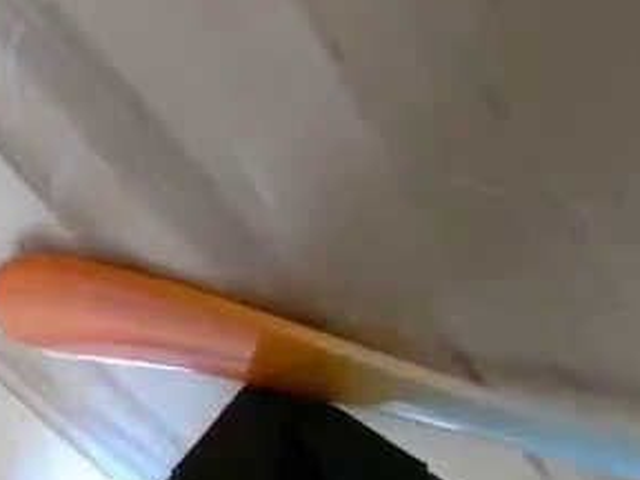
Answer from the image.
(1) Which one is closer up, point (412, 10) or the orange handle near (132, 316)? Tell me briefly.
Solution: Point (412, 10), it seems.
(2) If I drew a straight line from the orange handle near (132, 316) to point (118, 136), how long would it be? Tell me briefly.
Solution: Straight line: 1.0 in.
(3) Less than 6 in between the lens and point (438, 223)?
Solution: yes
